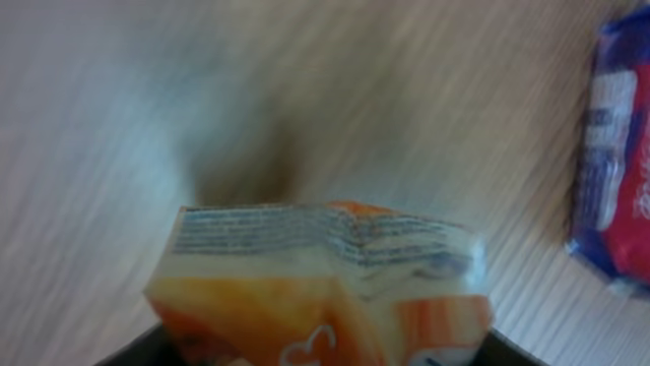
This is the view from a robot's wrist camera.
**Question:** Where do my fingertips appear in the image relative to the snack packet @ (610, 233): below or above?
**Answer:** below

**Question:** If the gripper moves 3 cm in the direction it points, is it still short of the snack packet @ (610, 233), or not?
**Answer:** yes

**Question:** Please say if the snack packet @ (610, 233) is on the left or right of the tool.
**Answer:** right

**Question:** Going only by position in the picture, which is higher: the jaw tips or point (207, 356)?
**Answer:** the jaw tips

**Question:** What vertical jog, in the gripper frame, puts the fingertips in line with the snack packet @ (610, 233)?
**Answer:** down: 2.4 cm

